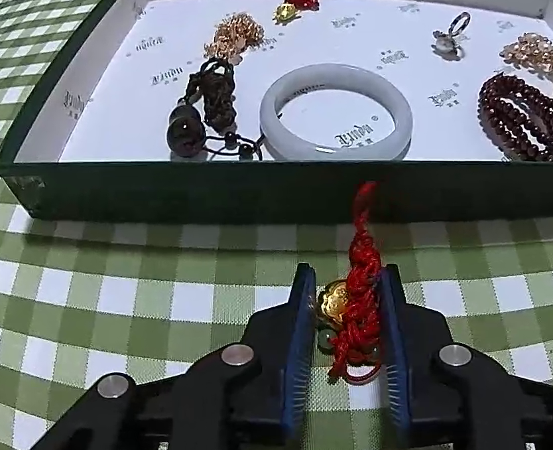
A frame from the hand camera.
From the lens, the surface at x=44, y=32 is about 262 millimeters away.
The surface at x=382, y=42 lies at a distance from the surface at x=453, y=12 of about 85 millimeters.
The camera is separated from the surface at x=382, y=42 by 228 millimeters.
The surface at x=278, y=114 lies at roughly 190 millimeters from the camera.
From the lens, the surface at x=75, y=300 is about 140 millimeters away.
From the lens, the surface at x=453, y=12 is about 256 millimeters away.
